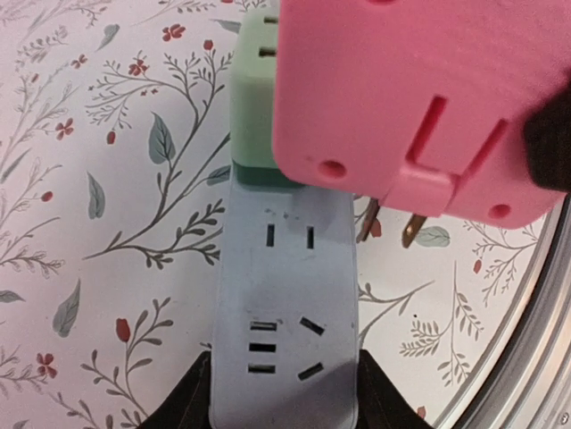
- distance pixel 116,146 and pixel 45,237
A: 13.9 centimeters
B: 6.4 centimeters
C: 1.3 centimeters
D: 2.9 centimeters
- B
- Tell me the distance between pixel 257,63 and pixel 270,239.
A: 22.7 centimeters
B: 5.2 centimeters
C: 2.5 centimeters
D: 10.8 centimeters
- B
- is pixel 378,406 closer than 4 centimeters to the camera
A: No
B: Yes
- A
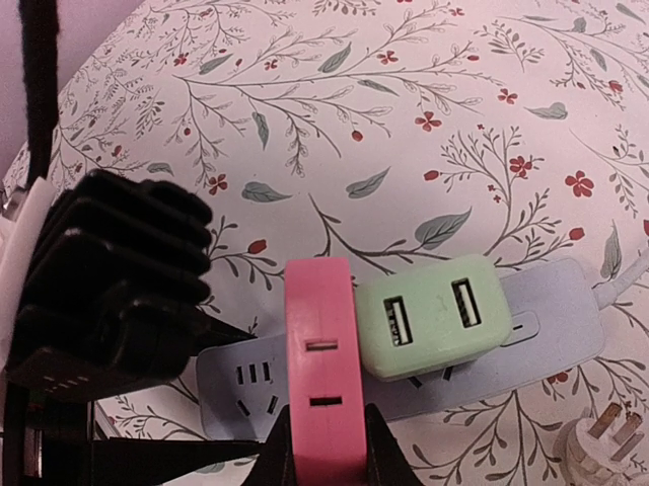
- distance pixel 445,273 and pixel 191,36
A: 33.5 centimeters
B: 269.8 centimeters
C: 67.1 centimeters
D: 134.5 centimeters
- A
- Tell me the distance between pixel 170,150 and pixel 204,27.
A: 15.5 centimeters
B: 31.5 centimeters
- A
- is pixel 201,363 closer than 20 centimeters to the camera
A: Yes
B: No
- A
